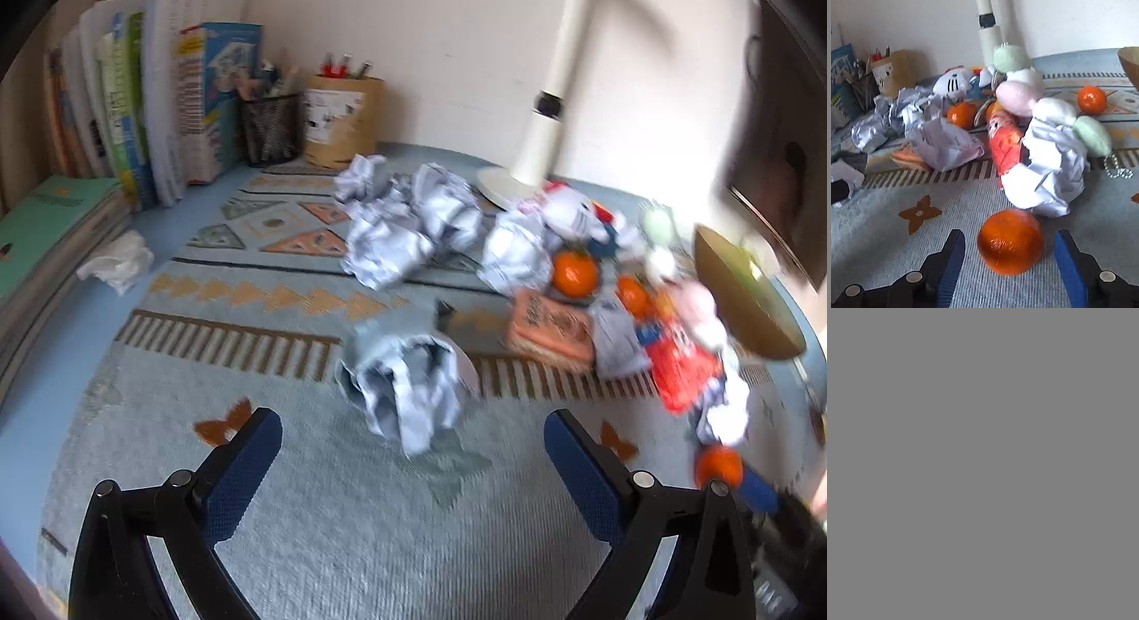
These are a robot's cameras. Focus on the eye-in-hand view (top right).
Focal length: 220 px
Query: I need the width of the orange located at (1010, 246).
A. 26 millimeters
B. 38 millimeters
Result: B. 38 millimeters
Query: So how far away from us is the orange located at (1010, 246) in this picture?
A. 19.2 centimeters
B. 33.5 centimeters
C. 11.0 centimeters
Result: C. 11.0 centimeters
